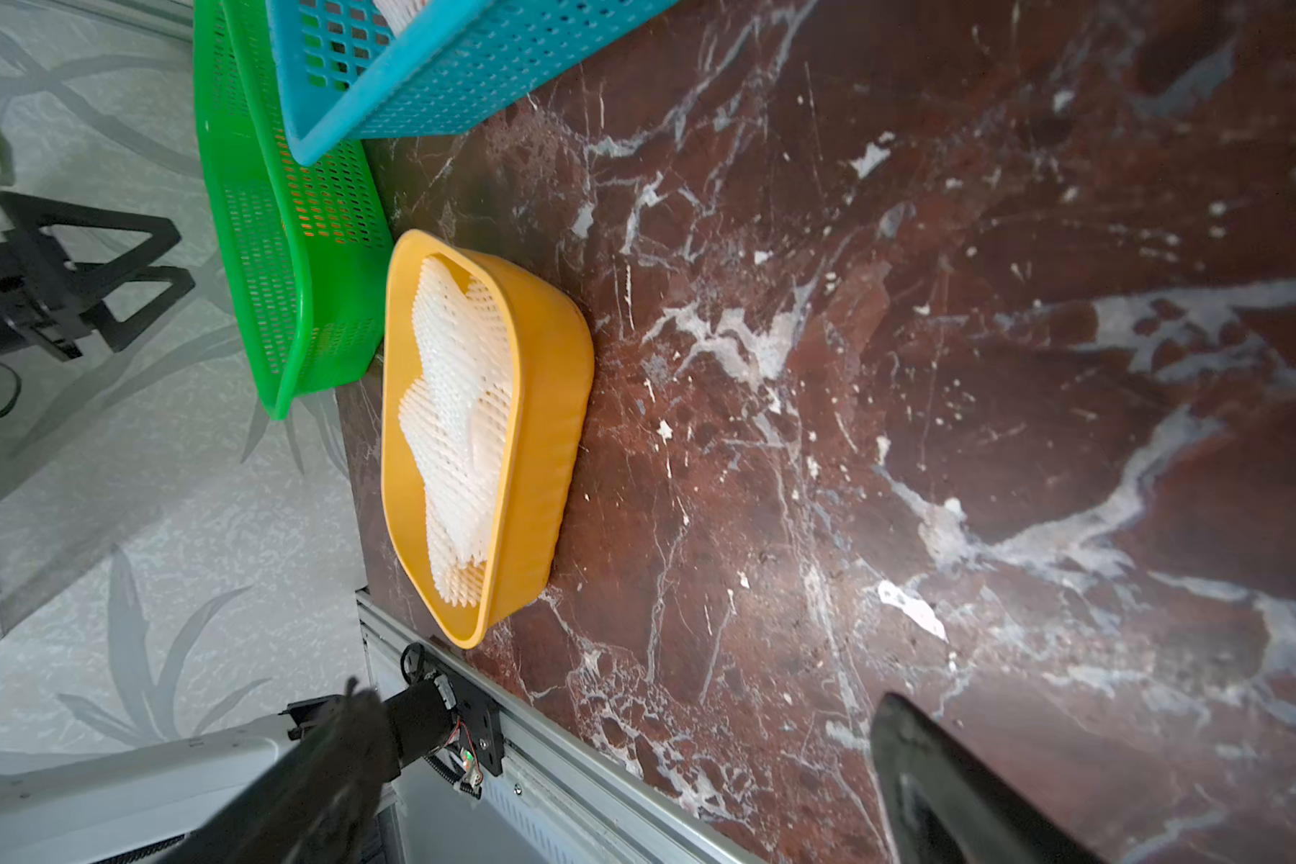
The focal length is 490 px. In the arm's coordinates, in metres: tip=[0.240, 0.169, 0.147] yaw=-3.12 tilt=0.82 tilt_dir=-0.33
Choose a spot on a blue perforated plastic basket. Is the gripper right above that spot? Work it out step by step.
Blue perforated plastic basket: at (363, 82)
Spot straight below the gripper: (880, 516)
Error right in the picture ≈ -0.195 m
Error up in the picture ≈ 0.166 m
Picture right, in the arm's axes = (cos(yaw), sin(yaw)) = (cos(-3.12), sin(-3.12)) = (-1.000, -0.022)
Picture up, in the arm's axes = (-sin(yaw), cos(yaw)) = (0.022, -1.000)
Move = error right × picture right + error up × picture up = -0.195 × (-1.000, -0.022) + 0.166 × (0.022, -1.000) = (0.199, -0.162) m
New position = tip + move = (0.240, 0.169) + (0.199, -0.162) = (0.439, 0.007) m
Distance to move = √(0.199² + (-0.162)²) = 0.257 m
Lined up (within 0.02 m)? 0.257 ≥ 0.02, so no
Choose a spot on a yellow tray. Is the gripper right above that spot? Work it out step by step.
Yellow tray: at (550, 334)
Spot straight below the gripper: (880, 516)
Error right in the picture ≈ -0.155 m
Error up in the picture ≈ 0.063 m
Picture right, in the arm's axes = (cos(yaw), sin(yaw)) = (cos(-3.12), sin(-3.12)) = (-1.000, -0.022)
Picture up, in the arm's axes = (-sin(yaw), cos(yaw)) = (0.022, -1.000)
Move = error right × picture right + error up × picture up = -0.155 × (-1.000, -0.022) + 0.063 × (0.022, -1.000) = (0.156, -0.060) m
New position = tip + move = (0.240, 0.169) + (0.156, -0.060) = (0.396, 0.109) m
Distance to move = √(0.156² + (-0.060)²) = 0.167 m
Lined up (within 0.02 m)? 0.167 ≥ 0.02, so no
